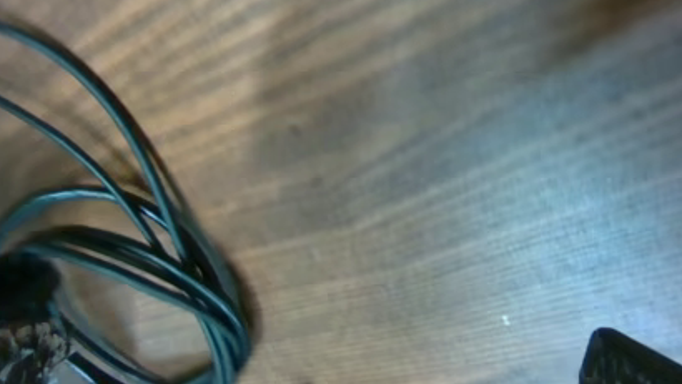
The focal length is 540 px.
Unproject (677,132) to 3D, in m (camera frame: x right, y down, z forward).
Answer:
(0.077, -0.014, 0.125)

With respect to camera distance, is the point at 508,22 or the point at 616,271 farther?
the point at 616,271

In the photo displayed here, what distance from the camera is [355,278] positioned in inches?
7.22

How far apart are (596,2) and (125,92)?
13.5 cm

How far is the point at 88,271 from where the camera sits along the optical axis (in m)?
0.229

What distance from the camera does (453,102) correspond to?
0.451 feet

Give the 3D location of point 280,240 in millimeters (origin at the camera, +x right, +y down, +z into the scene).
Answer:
(-21, 16, 184)

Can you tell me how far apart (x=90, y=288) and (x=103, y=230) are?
0.136ft

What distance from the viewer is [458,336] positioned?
184 millimetres

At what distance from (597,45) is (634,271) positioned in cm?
6.6

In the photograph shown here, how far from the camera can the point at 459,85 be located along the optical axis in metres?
0.134

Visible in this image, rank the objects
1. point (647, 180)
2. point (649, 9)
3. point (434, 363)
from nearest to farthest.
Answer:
point (649, 9), point (647, 180), point (434, 363)

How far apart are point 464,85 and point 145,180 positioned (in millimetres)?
115

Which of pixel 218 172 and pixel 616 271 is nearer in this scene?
pixel 616 271

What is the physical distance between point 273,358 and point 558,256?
12.2cm

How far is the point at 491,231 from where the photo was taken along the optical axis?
156 mm

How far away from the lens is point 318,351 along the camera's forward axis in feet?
0.694

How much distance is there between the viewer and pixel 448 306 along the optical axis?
7.01 inches

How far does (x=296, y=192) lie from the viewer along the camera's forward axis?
169 millimetres

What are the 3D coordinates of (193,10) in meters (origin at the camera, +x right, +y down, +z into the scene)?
(-0.041, -0.050, 0.144)

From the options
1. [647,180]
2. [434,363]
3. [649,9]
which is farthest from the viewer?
[434,363]

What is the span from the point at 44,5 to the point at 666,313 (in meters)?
0.203

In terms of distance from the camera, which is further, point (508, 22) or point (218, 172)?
point (218, 172)
